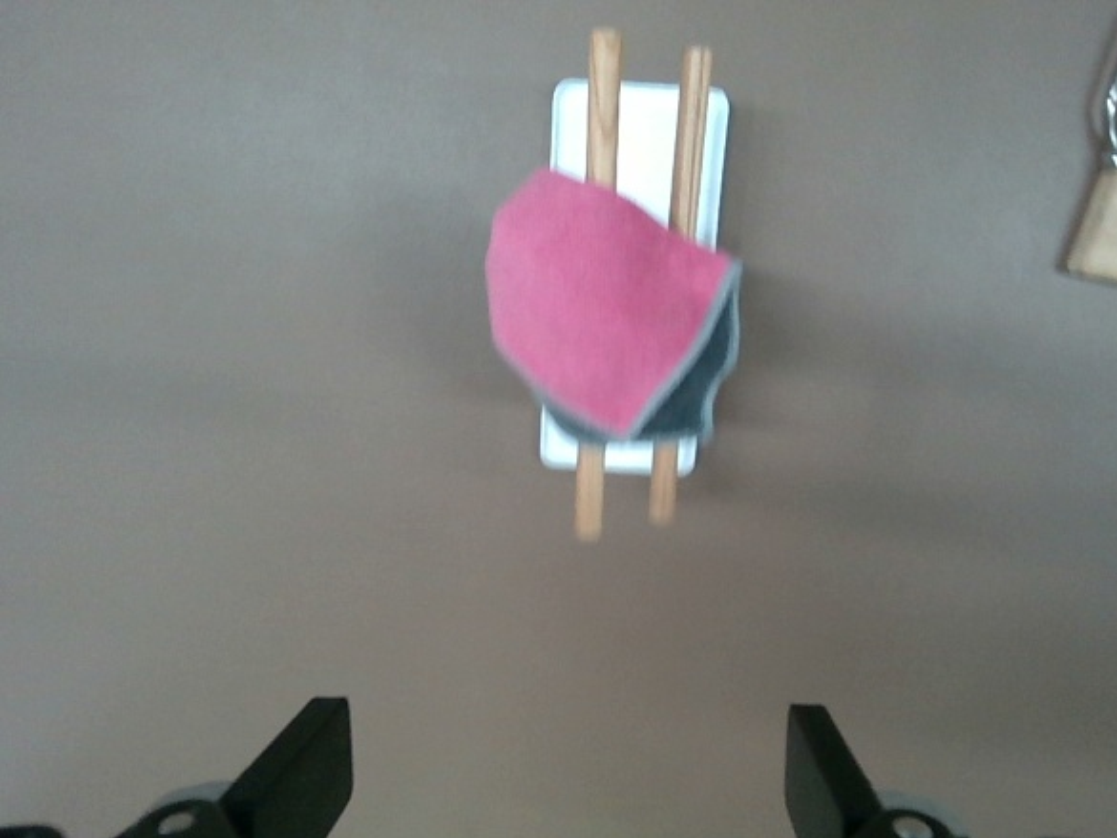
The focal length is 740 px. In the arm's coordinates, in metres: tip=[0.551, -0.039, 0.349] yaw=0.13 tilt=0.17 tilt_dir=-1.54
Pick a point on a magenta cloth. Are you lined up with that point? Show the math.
Magenta cloth: pixel (604, 300)
Where the gripper would land: (605, 466)
Gap right in the picture ~ 0.002 m
Gap up in the picture ~ 0.087 m
Picture right, in the arm's axes = (cos(yaw), sin(yaw)) = (cos(0.13), sin(0.13)) = (0.992, 0.130)
Picture up, in the arm's axes = (-sin(yaw), cos(yaw)) = (-0.130, 0.992)
Move = gap right * picture right + gap up * picture up = 0.002 * (0.992, 0.130) + 0.087 * (-0.130, 0.992) = (-0.009, 0.087) m
New position = tip + move = (0.551, -0.039) + (-0.009, 0.087) = (0.542, 0.048) m
Length of the move = sqrt((-0.009)**2 + 0.087**2) = 0.087 m
Lined up (within 0.02 m)? 0.087 >= 0.02, so no
